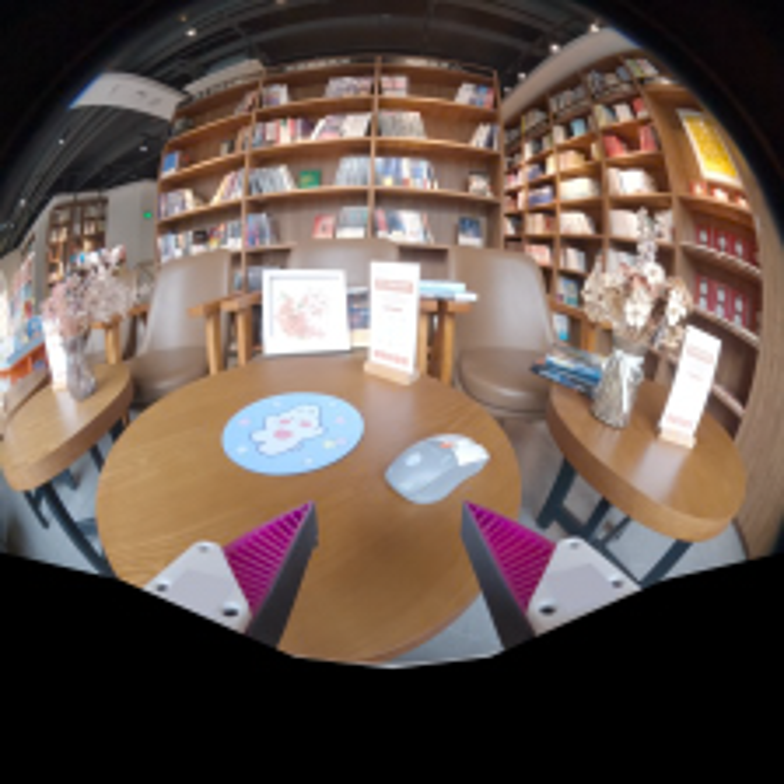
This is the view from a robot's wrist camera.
If the pale grey mouse were picked up and set down at the flower vase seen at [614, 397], which way would it have moved across the image: left or right? Answer: right
Considering the gripper fingers open to 1.1 inches, is the pale grey mouse too wide to fit between them? Answer yes or no. Answer: yes
